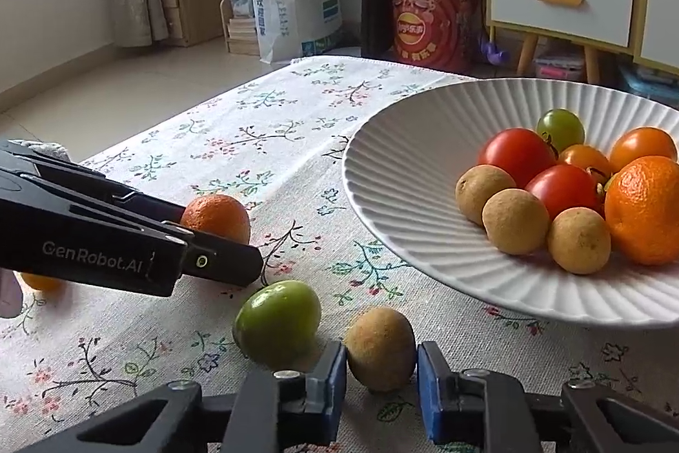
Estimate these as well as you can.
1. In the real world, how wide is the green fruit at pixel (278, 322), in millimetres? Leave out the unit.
34
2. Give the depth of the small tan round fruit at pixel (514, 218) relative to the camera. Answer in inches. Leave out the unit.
6.9
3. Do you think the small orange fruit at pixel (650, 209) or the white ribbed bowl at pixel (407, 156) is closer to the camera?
small orange fruit
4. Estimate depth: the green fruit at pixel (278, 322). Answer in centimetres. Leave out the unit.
16.2
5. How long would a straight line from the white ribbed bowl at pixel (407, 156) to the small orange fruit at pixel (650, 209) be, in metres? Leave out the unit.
0.118
